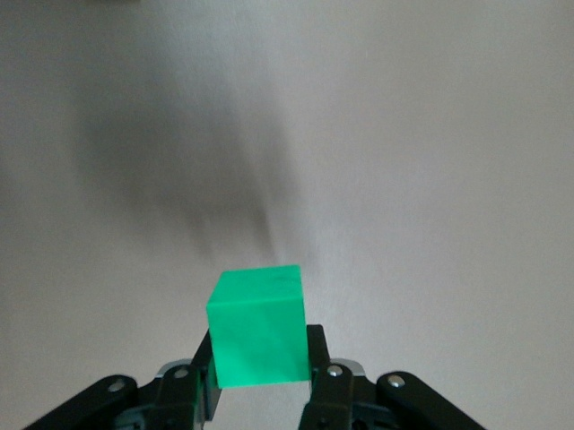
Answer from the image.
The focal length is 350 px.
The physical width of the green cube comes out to 35mm.
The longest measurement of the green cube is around 49mm.
